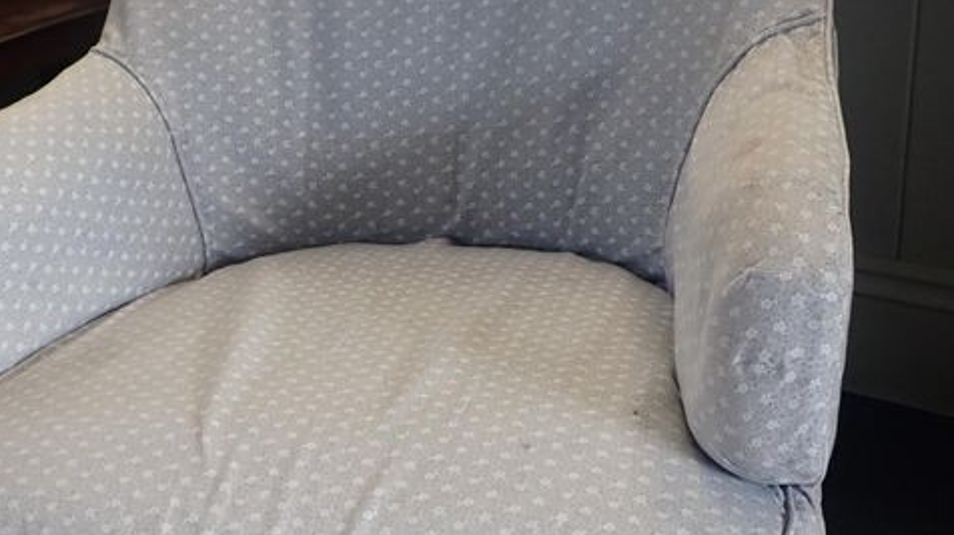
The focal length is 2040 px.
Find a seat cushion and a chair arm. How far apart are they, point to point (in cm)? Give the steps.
Seat cushion: pixel (355, 531), depth: about 112.7 cm
Chair arm: pixel (764, 265), depth: about 107.8 cm
Difference in the image plane: about 26.1 cm
Depth difference = 112.7 - 107.8 = 4.9 cm
Distance = sqrt(difference in the image plane^2 + depth difference^2) = sqrt(26.1^2 + 4.9^2) = 26.6 cm
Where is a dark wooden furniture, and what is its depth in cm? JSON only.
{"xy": [11, 15], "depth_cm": 204.7}
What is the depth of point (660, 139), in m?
1.386
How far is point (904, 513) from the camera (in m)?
1.667
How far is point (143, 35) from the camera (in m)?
1.494
